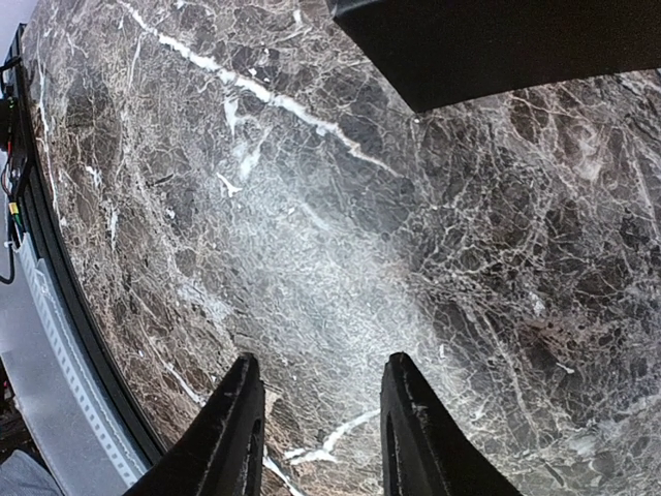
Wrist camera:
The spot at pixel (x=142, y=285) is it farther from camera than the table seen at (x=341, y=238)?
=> yes
